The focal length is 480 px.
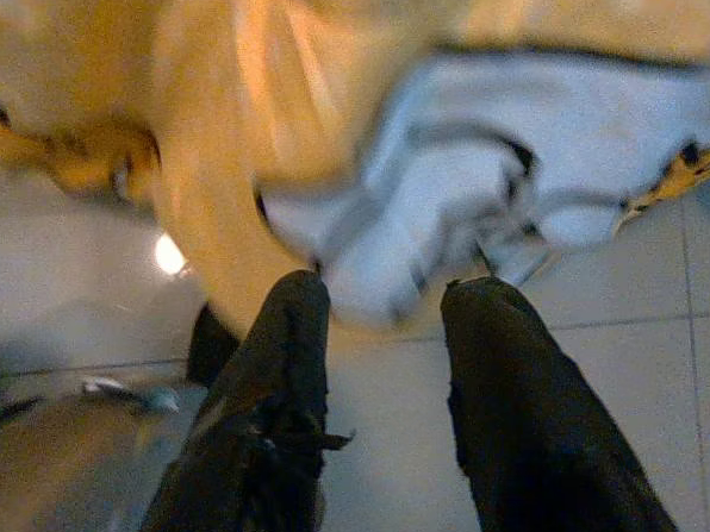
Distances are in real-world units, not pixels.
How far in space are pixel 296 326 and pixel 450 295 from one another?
37 millimetres

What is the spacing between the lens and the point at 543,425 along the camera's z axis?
6.2cm

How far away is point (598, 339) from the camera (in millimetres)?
633

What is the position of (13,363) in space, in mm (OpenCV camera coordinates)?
(-383, 110, 537)

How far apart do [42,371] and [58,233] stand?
0.516ft

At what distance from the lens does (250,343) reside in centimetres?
7.7

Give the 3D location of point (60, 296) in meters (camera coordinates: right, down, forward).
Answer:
(-0.334, 0.035, 0.540)

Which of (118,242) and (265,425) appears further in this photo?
(118,242)

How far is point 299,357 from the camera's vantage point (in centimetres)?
7.2

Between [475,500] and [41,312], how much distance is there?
0.599m

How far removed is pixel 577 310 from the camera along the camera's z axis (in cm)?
62.7

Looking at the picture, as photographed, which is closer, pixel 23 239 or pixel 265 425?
pixel 265 425

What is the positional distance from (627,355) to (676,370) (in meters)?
0.076

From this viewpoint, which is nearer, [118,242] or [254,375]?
[254,375]

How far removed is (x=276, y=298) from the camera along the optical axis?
8.9 cm

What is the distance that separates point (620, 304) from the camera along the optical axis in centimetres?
63.7

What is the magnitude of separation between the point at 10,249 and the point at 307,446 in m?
0.601

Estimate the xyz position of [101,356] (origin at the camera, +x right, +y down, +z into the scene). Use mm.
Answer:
(-289, 104, 547)

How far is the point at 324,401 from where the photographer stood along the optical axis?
0.072m

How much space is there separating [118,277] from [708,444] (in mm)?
789

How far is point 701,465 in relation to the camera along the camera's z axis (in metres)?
0.657
